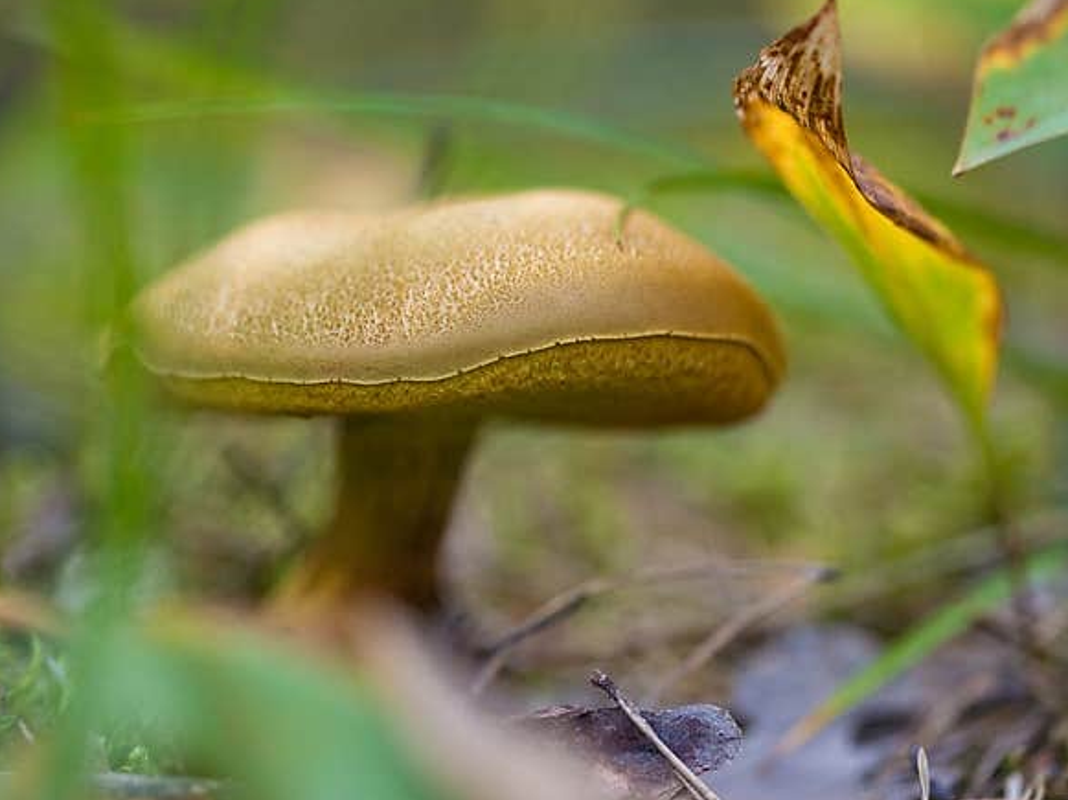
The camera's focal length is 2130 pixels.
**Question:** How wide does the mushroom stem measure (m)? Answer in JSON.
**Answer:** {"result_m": 0.014}

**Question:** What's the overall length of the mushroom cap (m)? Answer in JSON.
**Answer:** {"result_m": 0.062}

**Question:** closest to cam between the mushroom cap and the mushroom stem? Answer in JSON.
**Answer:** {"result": "mushroom cap"}

